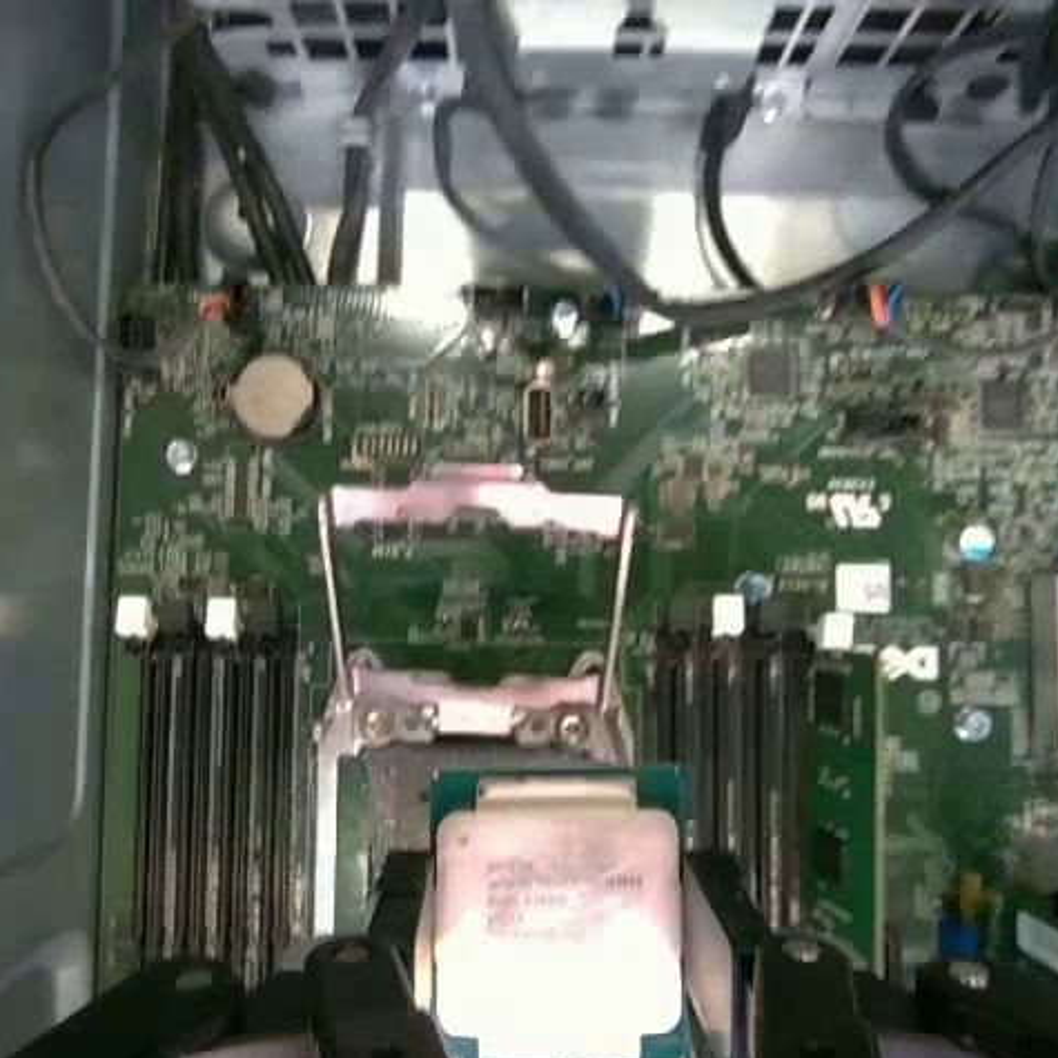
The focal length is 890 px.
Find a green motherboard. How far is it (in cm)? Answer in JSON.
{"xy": [858, 500], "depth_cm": 21.7}
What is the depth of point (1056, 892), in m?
0.176
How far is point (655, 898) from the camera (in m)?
0.155
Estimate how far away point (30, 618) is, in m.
0.186
